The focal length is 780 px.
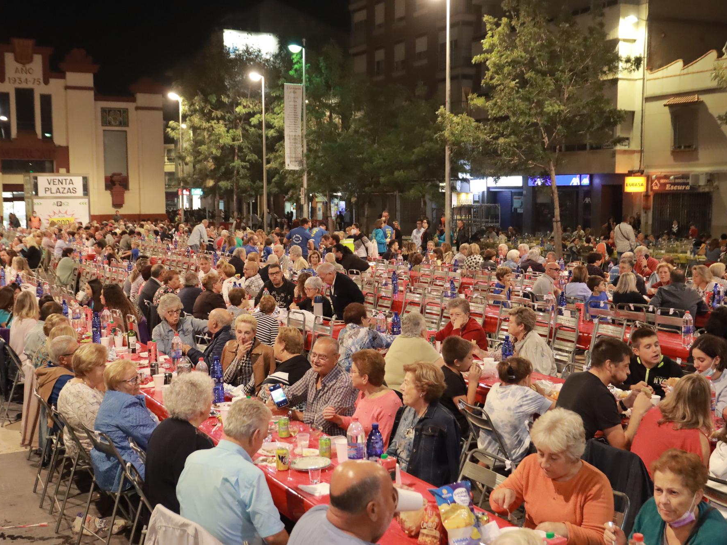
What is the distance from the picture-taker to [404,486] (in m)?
4.46

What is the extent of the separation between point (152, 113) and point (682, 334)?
48.0 meters

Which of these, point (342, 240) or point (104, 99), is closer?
point (342, 240)

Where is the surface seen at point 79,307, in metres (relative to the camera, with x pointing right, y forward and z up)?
(-3.96, 10.82, -0.49)

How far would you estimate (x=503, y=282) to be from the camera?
39.6ft

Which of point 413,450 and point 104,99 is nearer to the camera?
point 413,450

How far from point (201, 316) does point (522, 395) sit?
5.77m

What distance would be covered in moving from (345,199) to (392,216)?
217 inches

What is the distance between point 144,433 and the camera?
5.48 metres

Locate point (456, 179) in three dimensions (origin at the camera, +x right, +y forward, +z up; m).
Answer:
(3.39, 28.23, 3.38)

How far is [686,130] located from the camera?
1085 inches

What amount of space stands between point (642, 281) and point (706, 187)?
1726 cm

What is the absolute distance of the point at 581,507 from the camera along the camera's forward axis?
388cm

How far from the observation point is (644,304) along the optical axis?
401 inches

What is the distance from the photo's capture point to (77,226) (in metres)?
28.3

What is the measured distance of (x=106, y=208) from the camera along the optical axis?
166ft

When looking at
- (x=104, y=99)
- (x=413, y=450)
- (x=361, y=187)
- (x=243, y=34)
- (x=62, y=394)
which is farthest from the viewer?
(x=243, y=34)

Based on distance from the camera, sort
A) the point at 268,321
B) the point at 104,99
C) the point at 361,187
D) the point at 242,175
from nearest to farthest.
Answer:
the point at 268,321, the point at 361,187, the point at 242,175, the point at 104,99

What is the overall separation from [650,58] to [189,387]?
92.9ft

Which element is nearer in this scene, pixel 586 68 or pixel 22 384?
pixel 22 384

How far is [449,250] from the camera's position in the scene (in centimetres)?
1793

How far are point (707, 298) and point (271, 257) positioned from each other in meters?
6.63

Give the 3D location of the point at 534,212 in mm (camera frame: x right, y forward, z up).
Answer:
(7613, 34593, 2677)
